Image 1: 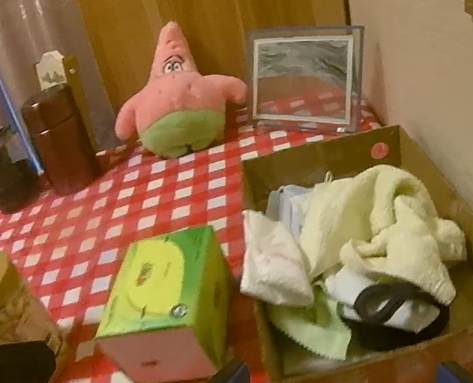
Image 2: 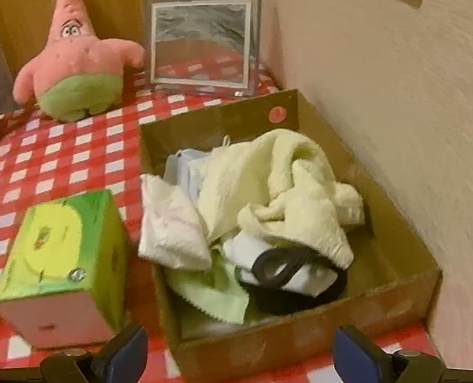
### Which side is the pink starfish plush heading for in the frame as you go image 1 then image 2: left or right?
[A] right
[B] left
[B]

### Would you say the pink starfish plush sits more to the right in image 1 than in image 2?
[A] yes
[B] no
[A]

